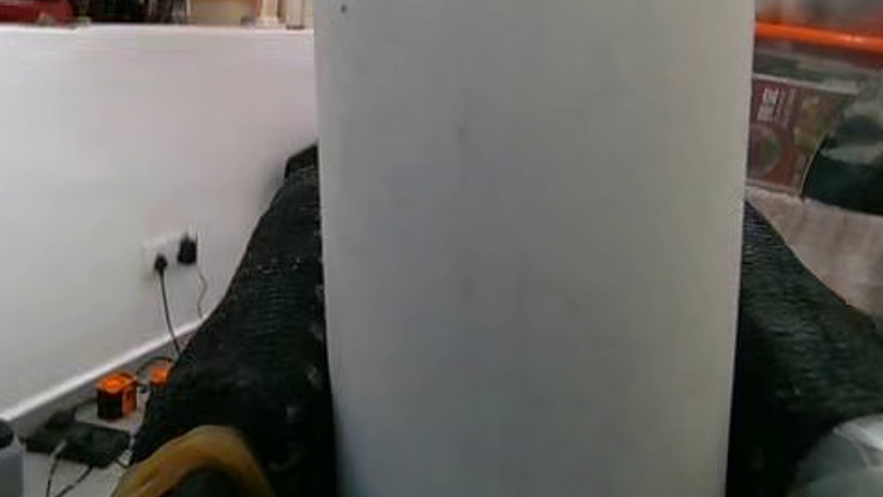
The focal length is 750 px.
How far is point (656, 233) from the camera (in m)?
0.055
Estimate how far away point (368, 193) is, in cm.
5.7
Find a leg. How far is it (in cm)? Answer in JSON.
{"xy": [534, 159], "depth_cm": 5.3}
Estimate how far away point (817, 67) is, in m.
1.069
